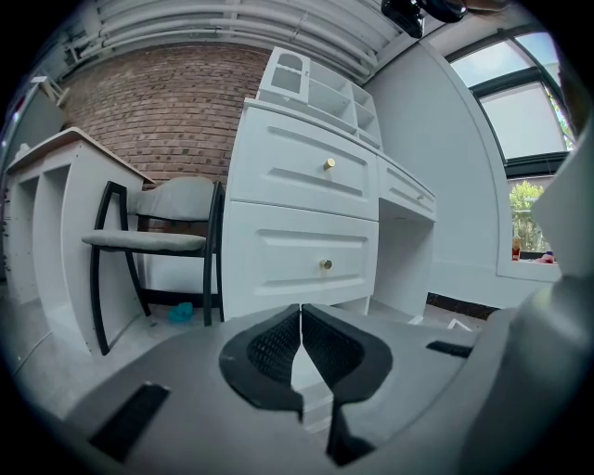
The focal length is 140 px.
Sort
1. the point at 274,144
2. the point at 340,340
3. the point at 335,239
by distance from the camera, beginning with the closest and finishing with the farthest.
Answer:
1. the point at 340,340
2. the point at 274,144
3. the point at 335,239

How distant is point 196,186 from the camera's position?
2.060ft

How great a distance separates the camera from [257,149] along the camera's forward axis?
0.24 m

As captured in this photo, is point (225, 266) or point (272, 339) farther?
point (225, 266)

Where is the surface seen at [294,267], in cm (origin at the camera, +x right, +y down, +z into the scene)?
(-0.5, 6.3, 27.5)

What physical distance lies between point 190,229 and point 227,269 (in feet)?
2.31

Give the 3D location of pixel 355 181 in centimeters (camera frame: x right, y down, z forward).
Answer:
(15.0, -14.2, 33.5)

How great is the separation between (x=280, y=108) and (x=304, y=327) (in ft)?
1.29

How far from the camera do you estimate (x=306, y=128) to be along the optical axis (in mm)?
278

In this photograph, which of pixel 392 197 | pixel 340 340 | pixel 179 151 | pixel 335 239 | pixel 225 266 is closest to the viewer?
pixel 340 340

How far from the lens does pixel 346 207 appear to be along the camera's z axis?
12.71 inches

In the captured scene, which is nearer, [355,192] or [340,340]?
[340,340]

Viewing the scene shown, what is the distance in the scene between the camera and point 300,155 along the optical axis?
275mm

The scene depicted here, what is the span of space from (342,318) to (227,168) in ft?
3.24

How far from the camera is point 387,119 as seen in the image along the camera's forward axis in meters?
0.93

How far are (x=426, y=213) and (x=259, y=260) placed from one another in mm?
762

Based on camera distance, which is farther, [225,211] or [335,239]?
[335,239]

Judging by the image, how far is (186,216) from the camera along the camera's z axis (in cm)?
58.8

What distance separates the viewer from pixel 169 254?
0.28 metres

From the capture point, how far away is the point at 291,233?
0.892 feet

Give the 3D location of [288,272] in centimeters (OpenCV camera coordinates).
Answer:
(-1.8, 7.1, 27.0)

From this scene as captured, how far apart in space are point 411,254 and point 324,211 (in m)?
0.82

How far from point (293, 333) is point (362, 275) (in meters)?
0.31
